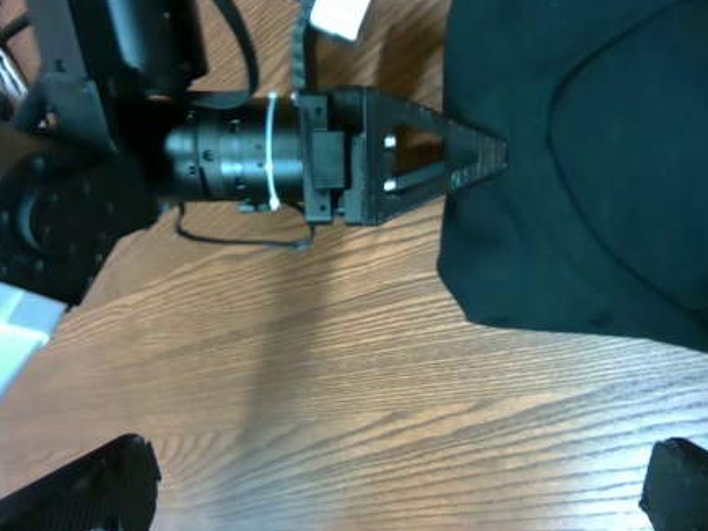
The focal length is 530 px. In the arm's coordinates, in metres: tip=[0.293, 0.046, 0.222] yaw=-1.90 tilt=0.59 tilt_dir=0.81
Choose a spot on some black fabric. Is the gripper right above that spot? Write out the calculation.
Black fabric: pixel (635, 233)
Spot straight below the gripper: (618, 269)
Gap right in the image ≈ 0.006 m
Gap up in the image ≈ 0.019 m
Image right, in the arm's axes = (cos(yaw), sin(yaw)) = (cos(-1.90), sin(-1.90)) = (-0.323, -0.946)
Image up, in the arm's axes = (-sin(yaw), cos(yaw)) = (0.946, -0.323)
Move = gap right * image right + gap up * image up = 0.006 * (-0.323, -0.946) + 0.019 * (0.946, -0.323) = (0.016, -0.012) m
New position = tip + move = (0.293, 0.046) + (0.016, -0.012) = (0.309, 0.034) m
Distance to move = sqrt(0.016^2 + (-0.012)^2) = 0.02000 m
Lined up (within 0.02 m)? 0.02000 >= 0.02, so no
